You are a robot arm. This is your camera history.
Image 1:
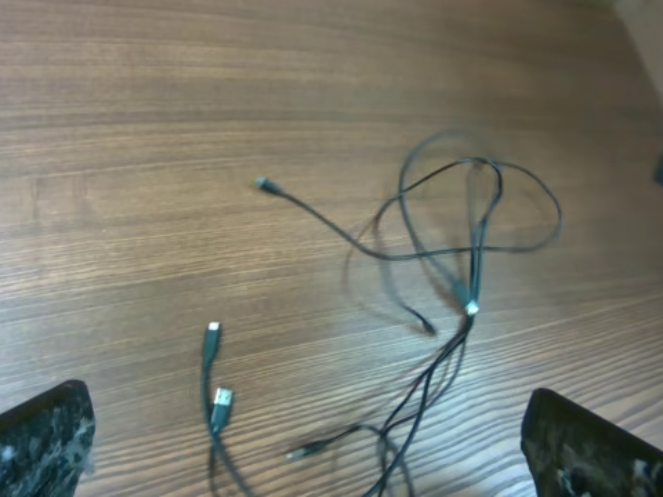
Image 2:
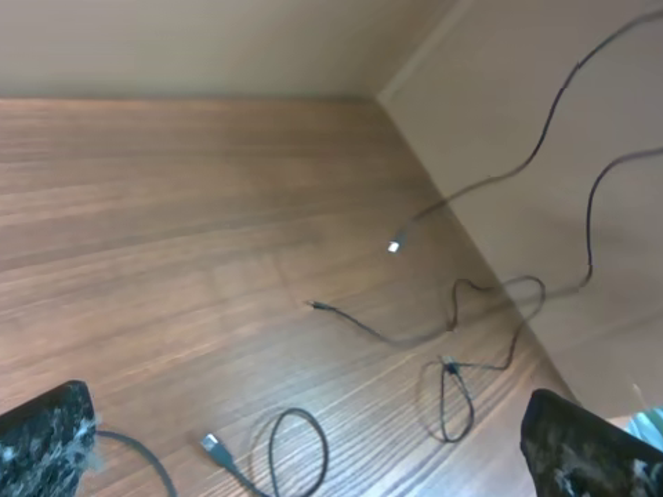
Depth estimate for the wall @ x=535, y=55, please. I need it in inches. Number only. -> 30.9
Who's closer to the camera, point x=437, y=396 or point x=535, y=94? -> point x=437, y=396
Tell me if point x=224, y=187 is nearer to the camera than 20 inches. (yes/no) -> no
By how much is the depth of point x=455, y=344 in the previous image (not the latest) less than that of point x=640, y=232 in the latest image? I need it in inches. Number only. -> 9.9
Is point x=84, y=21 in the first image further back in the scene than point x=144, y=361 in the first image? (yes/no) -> yes
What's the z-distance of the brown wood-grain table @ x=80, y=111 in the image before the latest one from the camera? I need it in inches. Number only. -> 15.8
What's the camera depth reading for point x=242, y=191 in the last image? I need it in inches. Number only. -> 26.3
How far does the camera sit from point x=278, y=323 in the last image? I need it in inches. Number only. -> 22.9
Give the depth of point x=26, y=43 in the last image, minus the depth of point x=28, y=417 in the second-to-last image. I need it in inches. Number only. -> 17.2
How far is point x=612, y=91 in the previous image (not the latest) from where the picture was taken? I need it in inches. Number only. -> 29.6
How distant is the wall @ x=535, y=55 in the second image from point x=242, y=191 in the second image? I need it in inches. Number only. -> 22.0
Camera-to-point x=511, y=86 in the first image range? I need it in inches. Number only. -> 25.8
